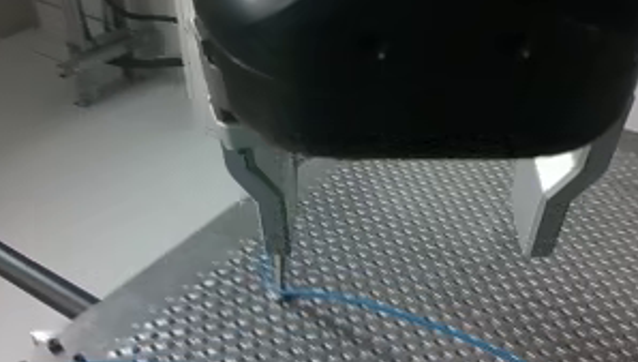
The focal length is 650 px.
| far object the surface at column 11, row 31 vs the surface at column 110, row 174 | surface at column 11, row 31 |
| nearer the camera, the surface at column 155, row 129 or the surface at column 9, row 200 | surface at column 9, row 200 |
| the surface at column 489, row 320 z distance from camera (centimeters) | 58 |
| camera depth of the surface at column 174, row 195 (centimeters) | 186 |
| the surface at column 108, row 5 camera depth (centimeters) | 227 |
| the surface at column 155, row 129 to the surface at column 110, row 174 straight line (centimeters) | 27 |
